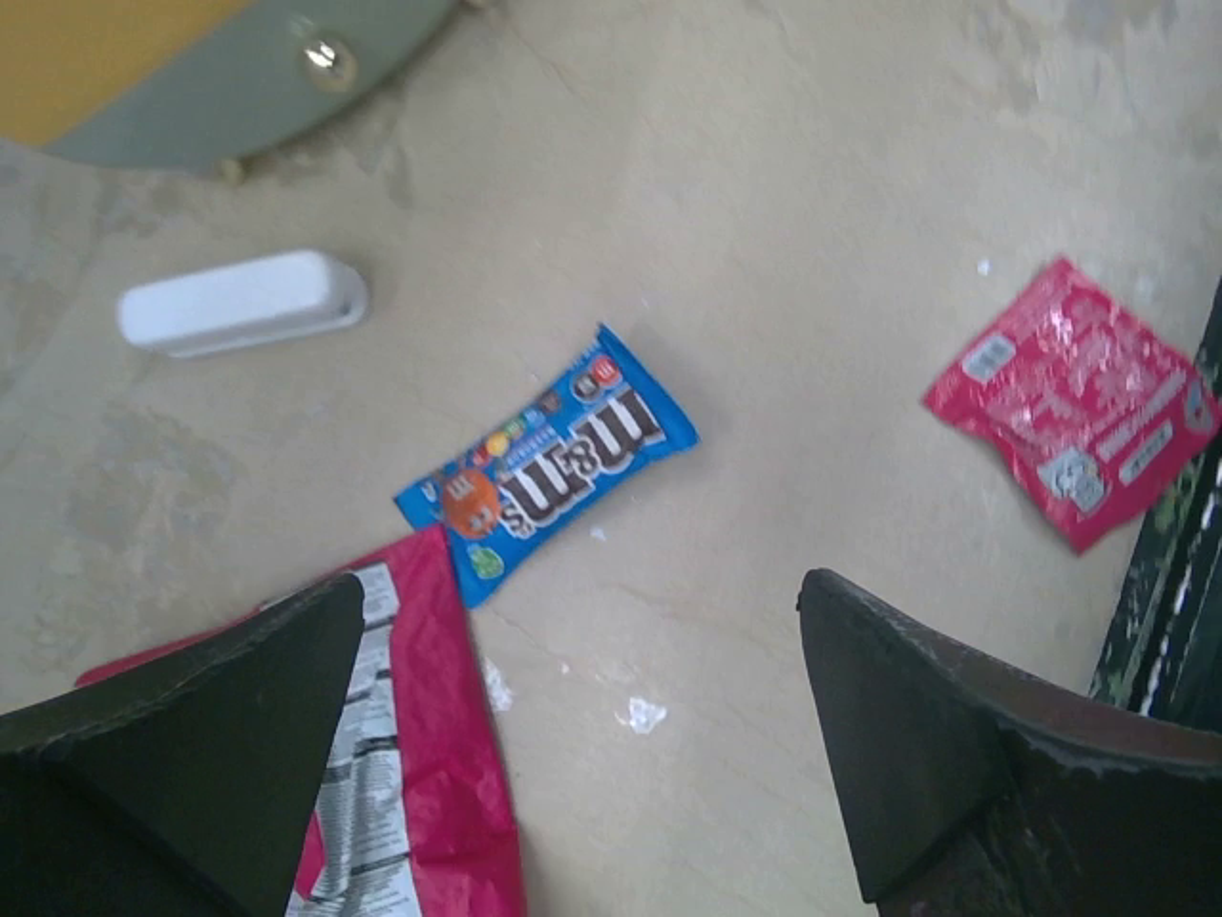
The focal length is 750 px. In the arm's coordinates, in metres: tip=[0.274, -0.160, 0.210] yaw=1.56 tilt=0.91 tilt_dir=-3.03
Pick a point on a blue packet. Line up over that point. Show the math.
Blue packet: pixel (604, 421)
Going straight down, the gripper lands at: (663, 549)
Gap right in the image ≈ -0.023 m
Gap up in the image ≈ 0.056 m
Image right, in the arm's axes = (cos(yaw), sin(yaw)) = (cos(1.56), sin(1.56)) = (0.011, 1.000)
Image up, in the arm's axes = (-sin(yaw), cos(yaw)) = (-1.000, 0.011)
Move = gap right * image right + gap up * image up = -0.023 * (0.011, 1.000) + 0.056 * (-1.000, 0.011) = (-0.056, -0.022) m
Goal = tip + move = (0.274, -0.160) + (-0.056, -0.022) = (0.218, -0.182) m
Length of the move = sqrt((-0.056)^2 + (-0.022)^2) = 0.060 m
Lined up to begin with (within 0.02 m)? 0.060 >= 0.02, so no
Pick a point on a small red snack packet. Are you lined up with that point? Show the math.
Small red snack packet: pixel (1093, 409)
Going straight down, the gripper lands at: (663, 549)
Gap right in the image ≈ 0.184 m
Gap up in the image ≈ 0.061 m
Image right, in the arm's axes = (cos(yaw), sin(yaw)) = (cos(1.56), sin(1.56)) = (0.011, 1.000)
Image up, in the arm's axes = (-sin(yaw), cos(yaw)) = (-1.000, 0.011)
Move = gap right * image right + gap up * image up = 0.184 * (0.011, 1.000) + 0.061 * (-1.000, 0.011) = (-0.059, 0.185) m
Goal = tip + move = (0.274, -0.160) + (-0.059, 0.185) = (0.215, 0.025) m
Length of the move = sqrt((-0.059)^2 + 0.185^2) = 0.194 m
Lined up (within 0.02 m)? 0.194 >= 0.02, so no
